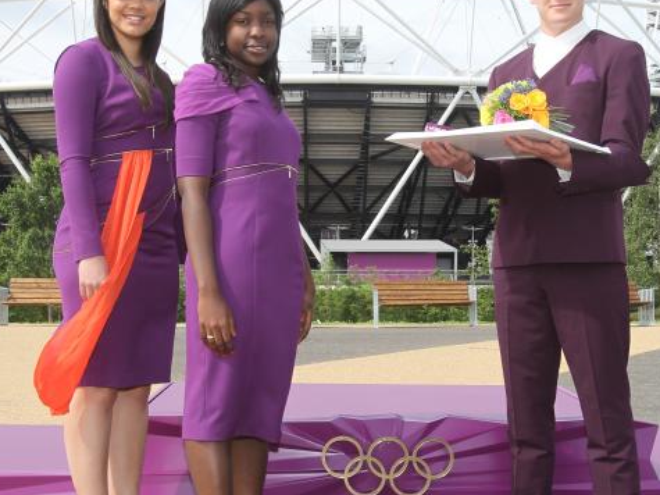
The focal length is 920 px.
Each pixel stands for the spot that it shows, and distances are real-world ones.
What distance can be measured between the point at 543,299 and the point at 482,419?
52cm

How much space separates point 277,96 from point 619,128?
814 mm

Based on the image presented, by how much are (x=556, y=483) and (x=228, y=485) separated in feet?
3.20

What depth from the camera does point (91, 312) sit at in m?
2.19

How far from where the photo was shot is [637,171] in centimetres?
212

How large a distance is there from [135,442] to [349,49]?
112 feet

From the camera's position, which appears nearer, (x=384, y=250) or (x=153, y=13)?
(x=153, y=13)

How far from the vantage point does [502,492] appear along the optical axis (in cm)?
258

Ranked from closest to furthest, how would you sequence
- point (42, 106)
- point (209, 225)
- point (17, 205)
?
point (209, 225)
point (17, 205)
point (42, 106)

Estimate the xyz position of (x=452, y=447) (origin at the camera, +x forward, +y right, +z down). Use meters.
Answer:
(2.58, 0.34, 0.56)

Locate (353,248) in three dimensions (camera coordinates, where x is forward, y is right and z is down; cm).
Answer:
(3268, 84, 3)

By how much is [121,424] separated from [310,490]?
0.58 m

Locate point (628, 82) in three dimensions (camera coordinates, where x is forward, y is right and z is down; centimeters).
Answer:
(217, 71, -39)

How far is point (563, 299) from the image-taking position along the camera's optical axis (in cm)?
223

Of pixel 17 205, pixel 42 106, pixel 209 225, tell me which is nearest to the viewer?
pixel 209 225

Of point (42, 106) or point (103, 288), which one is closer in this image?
point (103, 288)

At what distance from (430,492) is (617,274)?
833 mm

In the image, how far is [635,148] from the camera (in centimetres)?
216

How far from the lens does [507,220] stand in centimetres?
234

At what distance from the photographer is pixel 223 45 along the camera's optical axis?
7.07 ft

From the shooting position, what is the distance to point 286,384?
217cm

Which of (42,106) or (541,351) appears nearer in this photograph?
(541,351)

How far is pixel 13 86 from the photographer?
2936cm
